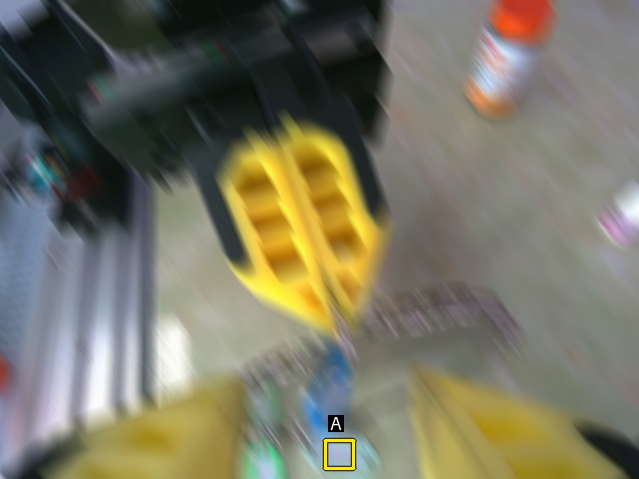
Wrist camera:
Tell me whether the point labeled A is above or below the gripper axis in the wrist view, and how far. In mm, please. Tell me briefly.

Roughly 170 mm down.

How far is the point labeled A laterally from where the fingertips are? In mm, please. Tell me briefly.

For the point labeled A: 10 mm to the right.

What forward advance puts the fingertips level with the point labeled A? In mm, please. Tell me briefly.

That'd be 108 mm.

